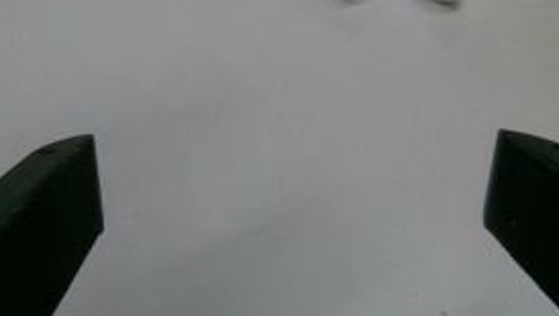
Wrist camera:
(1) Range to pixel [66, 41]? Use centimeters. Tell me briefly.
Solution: 21.2 cm.
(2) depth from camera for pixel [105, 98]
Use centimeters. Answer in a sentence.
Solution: Pixel [105, 98] sits about 19.6 cm away.
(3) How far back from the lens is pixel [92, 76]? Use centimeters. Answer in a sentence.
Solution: That's 20.2 cm.
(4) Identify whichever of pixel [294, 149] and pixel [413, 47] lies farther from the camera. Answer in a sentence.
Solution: That's pixel [413, 47].
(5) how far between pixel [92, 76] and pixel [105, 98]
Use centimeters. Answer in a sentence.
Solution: It's about 1.6 cm.
